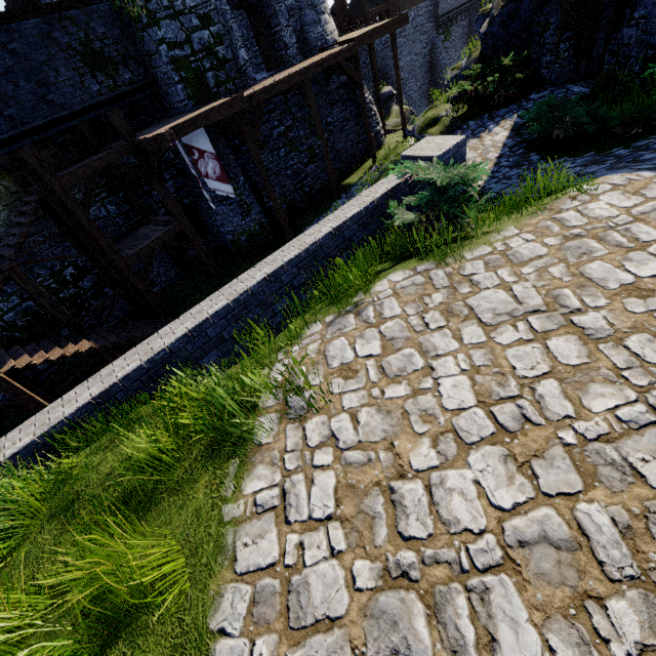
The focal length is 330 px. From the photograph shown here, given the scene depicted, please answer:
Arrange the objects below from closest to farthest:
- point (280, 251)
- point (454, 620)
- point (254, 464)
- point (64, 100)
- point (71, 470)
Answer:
1. point (454, 620)
2. point (254, 464)
3. point (71, 470)
4. point (280, 251)
5. point (64, 100)

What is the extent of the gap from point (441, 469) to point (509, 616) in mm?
835

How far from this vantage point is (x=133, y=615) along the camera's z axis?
2.34m

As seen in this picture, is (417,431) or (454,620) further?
(417,431)

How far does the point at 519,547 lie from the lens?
1975 millimetres

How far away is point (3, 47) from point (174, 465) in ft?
52.8

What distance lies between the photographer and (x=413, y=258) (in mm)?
4754

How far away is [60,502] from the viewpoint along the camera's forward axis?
3.29 metres

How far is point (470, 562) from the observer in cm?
199

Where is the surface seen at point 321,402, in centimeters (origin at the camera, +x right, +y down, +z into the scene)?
(-6, 72, 318)

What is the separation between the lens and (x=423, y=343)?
3.32m

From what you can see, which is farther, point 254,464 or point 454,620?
point 254,464

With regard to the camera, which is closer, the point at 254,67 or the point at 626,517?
the point at 626,517

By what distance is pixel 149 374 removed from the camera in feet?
15.7

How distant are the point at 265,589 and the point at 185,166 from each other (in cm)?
1848

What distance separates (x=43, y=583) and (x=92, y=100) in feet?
54.6

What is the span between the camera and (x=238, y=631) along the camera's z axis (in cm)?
210

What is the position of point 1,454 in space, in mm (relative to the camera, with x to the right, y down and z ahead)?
(-4102, 1590, 4121)

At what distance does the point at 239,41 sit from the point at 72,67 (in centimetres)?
673

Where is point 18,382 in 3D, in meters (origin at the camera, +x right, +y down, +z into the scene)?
(-10.09, 1.79, 10.71)

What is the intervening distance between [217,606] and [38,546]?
81.6 inches

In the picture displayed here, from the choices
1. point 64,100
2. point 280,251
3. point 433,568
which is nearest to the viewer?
point 433,568

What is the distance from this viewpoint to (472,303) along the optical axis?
3.51m
